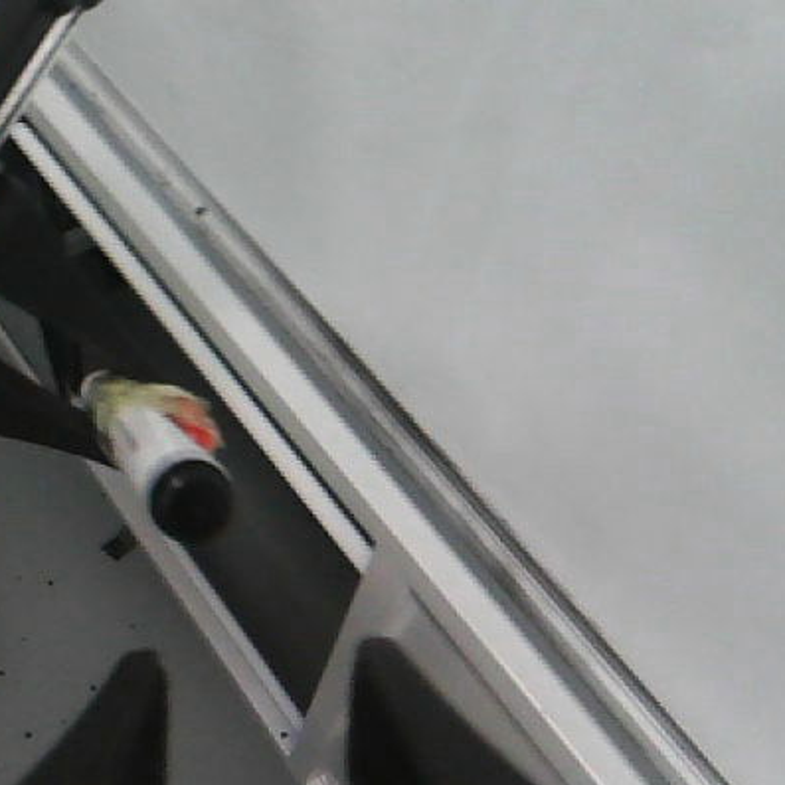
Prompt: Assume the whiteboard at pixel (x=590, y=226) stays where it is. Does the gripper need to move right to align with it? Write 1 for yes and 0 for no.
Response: 1

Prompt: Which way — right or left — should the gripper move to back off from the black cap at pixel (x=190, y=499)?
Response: Right

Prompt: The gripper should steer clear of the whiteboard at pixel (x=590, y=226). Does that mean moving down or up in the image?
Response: Down

